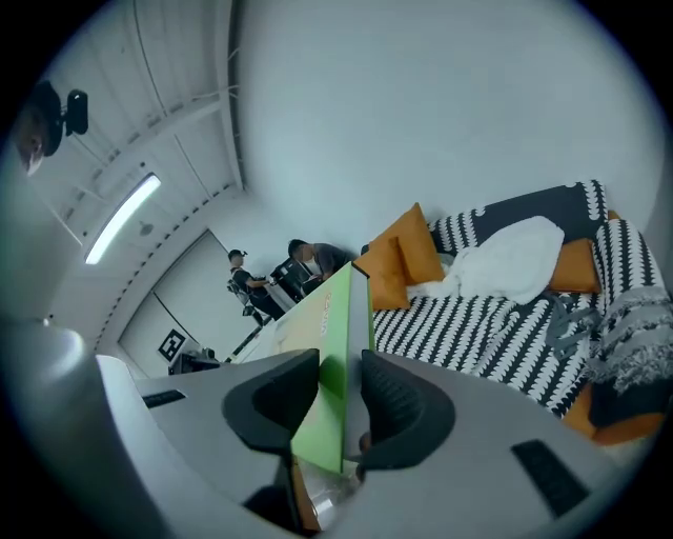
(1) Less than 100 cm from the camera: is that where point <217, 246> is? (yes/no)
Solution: no
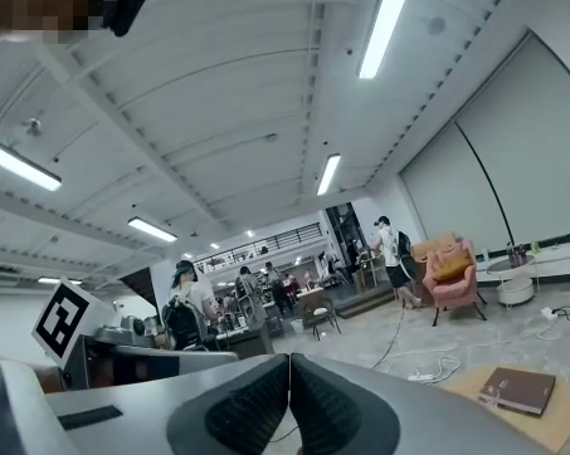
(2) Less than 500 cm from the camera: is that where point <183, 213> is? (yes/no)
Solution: yes
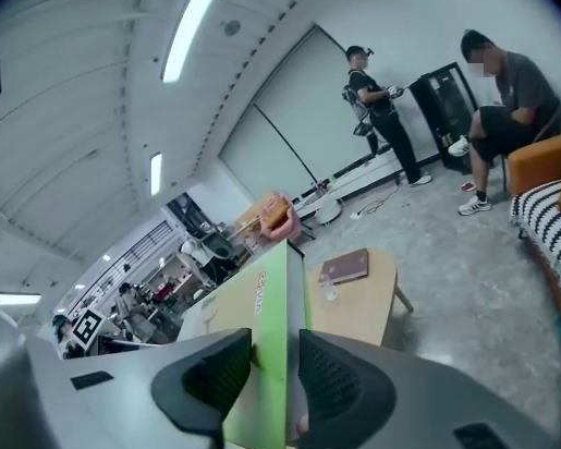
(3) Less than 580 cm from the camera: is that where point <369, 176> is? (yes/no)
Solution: yes
